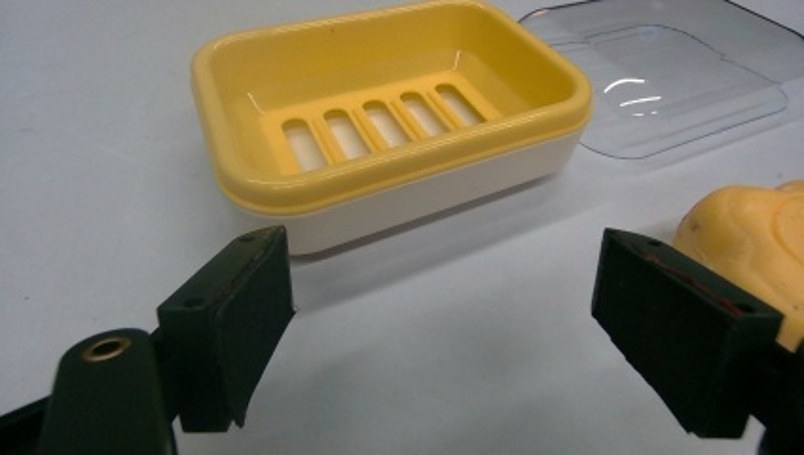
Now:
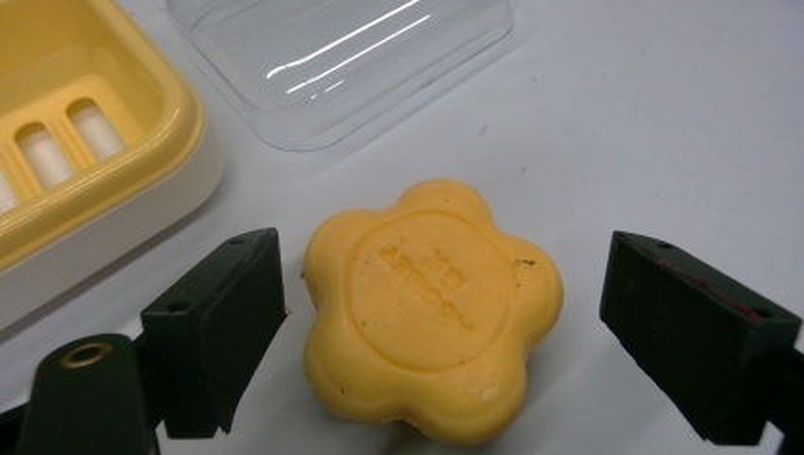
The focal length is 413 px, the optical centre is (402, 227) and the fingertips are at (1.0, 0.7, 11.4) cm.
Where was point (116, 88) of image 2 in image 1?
[474, 81]
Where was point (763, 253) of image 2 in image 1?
out of view
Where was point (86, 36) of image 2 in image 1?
[462, 42]
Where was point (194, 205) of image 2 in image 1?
[542, 173]
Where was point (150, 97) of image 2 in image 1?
[529, 85]
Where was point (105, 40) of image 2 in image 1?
[476, 47]
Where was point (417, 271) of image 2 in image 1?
out of view
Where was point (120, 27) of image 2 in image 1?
[521, 33]
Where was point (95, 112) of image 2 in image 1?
[451, 96]
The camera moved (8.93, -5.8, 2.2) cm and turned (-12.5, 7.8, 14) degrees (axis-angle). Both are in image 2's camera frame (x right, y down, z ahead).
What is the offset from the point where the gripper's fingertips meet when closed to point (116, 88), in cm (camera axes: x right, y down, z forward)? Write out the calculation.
Match in image 1: (474, 81)
Lens distortion: small
With the camera's turn undone = (474, 81) rotated by (12.5, -7.8, -14) degrees = (369, -36)
Disparity in x = 369 - 116 = 253 px
Pixels from centre = 369 - 402 = -33 px
Depth = (focal length * move right - pixels from centre * move ahead) / disparity = (413 * 8.93 - (-33) * 2.2) / 253 = (3688.09 - (-72.6)) / 253 = 3760.69 / 253 = 14.9 cm
Right of the camera = (x - centre x) * depth / focal length = (116 - 402) * 14.9 / 413 = -10.3 cm
Down from the camera = (y - centre y) * depth / focal length = (88 - 227) * 14.9 / 413 = -5.0 cm
From the fingertips = (right, down, depth) - fingertips = (-10.3, -5.0, 14.9) - (1.0, 0.7, 11.4) = (-11.3, -5.7, 3.5) cm
If I closed now, would that point be between the fingertips? no
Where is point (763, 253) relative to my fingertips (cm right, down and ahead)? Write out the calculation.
Match in image 1: out of view, so can't triangulate
Depth by eye ~ 13.5 cm
Right of the camera = (x - centre x) * depth / focal length = (763 - 402) * 13.5 / 413 = 11.8 cm
Down from the camera = (y - centre y) * depth / focal length = (253 - 227) * 13.5 / 413 = 0.8 cm
From the fingertips = (right, down, depth) - fingertips = (11.8, 0.8, 13.5) - (1.0, 0.7, 11.4) = (10.8, 0.1, 2.1) cm
If I closed now, would that point be between the fingertips? no
